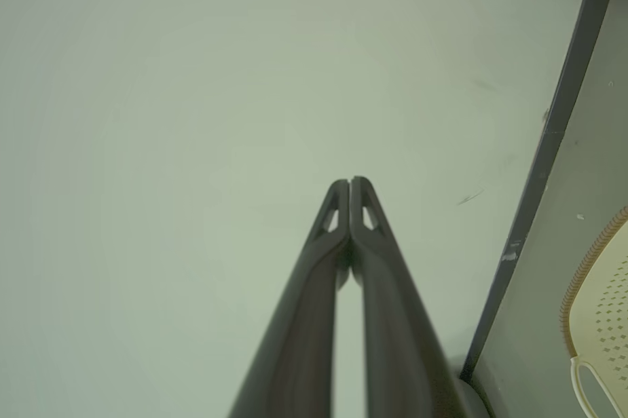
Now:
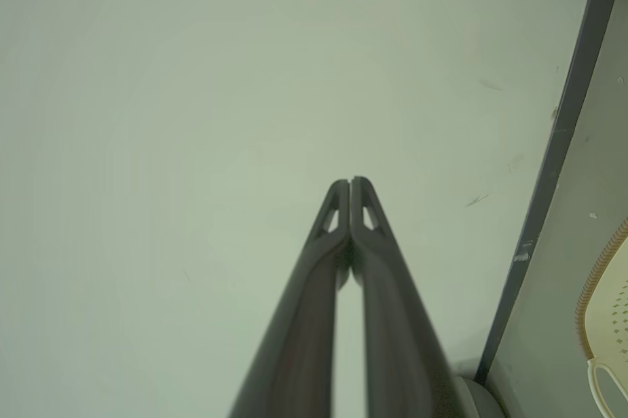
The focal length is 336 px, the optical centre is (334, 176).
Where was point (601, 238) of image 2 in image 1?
[587, 239]
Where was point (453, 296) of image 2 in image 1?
[442, 294]
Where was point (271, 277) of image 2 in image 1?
[261, 271]
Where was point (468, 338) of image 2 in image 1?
[455, 336]
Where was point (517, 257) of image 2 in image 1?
[505, 256]
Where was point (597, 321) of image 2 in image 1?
[580, 320]
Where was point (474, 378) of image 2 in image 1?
[460, 375]
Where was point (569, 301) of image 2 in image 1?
[554, 301]
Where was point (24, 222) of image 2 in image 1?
[11, 209]
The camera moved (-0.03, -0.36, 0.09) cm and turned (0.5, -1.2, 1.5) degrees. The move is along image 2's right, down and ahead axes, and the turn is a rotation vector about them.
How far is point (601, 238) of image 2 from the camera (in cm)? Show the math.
Match in image 1: (587, 239)
Lens distortion: small
Corrected for the turn = (587, 239) rotated by (-0.5, 1.2, -1.5) degrees = (600, 236)
Parallax in y = 236 − 238 = -2 px, too small to triangulate
Depth by eye ≈ 59.8 cm
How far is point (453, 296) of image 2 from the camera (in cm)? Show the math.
Match in image 1: (442, 294)
Lens distortion: small
Corrected for the turn = (442, 294) rotated by (-0.5, 1.2, -1.5) degrees = (453, 295)
Parallax in y = 295 − 296 = -1 px, too small to triangulate
Depth by eye ≈ 91.8 cm
